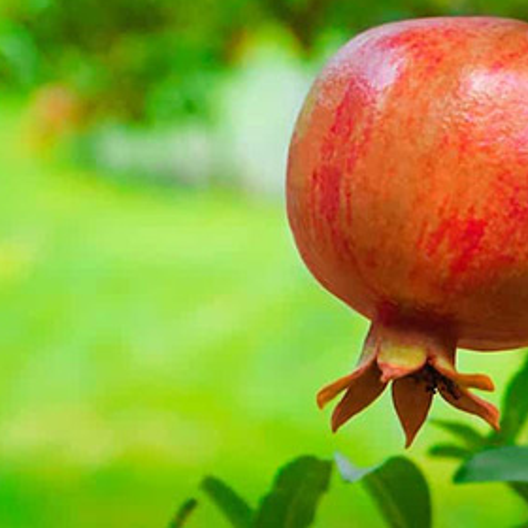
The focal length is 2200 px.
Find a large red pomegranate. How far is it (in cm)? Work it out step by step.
Position in the image: (457, 198)
Endpoints: (408, 440), (506, 21)
Apparent size = sqrt((506 - 408)^2 + (440 - 21)^2) = 430 px
Physical size ≈ 10.1 cm
Depth = focal length * physical size / apparent size = 2200 * 10.1 / 430 = 51.7 cm
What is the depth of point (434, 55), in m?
0.523
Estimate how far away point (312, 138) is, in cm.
52.9
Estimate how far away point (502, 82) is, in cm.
51.6
